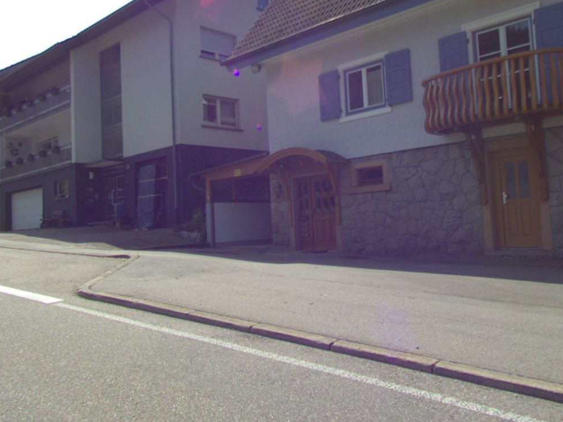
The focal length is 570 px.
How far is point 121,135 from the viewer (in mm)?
24778

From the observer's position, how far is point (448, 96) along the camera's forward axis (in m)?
11.7

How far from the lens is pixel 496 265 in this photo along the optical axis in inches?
436

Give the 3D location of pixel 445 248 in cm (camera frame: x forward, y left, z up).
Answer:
(1253, -360, -78)

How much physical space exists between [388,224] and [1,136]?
84.6 ft

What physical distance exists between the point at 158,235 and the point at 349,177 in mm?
8581

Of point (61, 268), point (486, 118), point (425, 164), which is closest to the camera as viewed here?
point (486, 118)

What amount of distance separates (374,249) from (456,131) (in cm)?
378

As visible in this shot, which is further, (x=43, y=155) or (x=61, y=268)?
(x=43, y=155)

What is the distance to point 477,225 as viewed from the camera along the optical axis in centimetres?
1202

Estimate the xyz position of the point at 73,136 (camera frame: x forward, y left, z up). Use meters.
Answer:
(28.66, 10.56, 3.68)

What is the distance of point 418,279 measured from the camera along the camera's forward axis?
9767 millimetres

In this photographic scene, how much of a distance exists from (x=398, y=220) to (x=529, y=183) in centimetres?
306

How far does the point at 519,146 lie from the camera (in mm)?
11317

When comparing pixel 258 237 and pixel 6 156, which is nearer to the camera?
pixel 258 237

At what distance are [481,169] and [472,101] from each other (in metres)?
1.71

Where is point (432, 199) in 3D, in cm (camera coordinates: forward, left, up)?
(1276, -338, 25)

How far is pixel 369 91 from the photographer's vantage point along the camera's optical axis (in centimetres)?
1419

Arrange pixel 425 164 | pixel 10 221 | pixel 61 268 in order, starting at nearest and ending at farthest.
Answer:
pixel 61 268, pixel 425 164, pixel 10 221

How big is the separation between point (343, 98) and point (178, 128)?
350 inches

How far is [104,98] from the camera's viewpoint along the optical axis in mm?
26266

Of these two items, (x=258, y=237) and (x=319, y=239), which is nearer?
(x=319, y=239)

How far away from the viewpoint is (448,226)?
1242 cm
